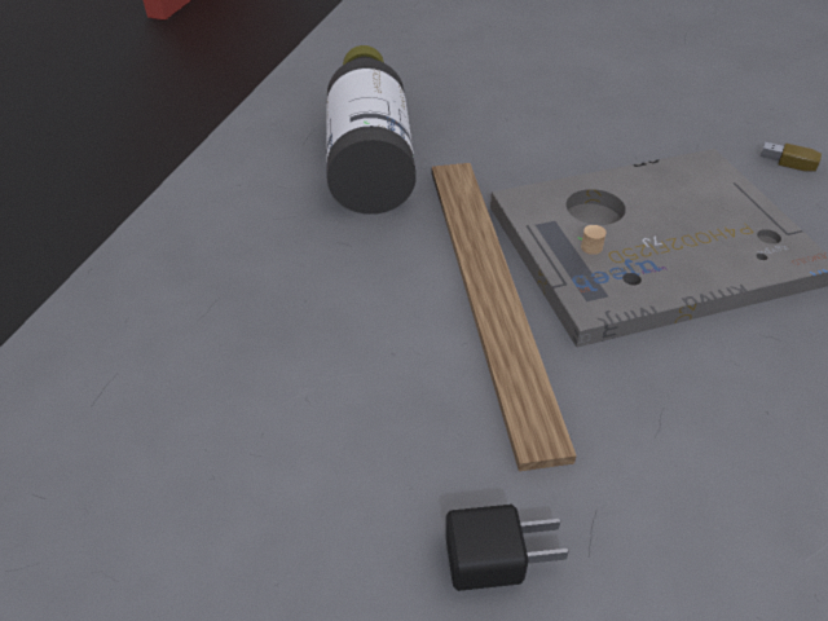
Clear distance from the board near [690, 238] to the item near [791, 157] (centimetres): 3 centimetres
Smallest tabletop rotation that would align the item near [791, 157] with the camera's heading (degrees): 63 deg
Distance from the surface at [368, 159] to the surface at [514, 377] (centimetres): 16 centimetres
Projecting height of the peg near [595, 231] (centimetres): 1 centimetre
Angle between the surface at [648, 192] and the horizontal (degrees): 0 deg
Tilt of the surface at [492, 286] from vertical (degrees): 90 deg
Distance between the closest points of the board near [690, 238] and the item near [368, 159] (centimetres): 5 centimetres
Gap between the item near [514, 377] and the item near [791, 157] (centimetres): 19 centimetres
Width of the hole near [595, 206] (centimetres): 3 centimetres
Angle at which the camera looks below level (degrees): 45 deg
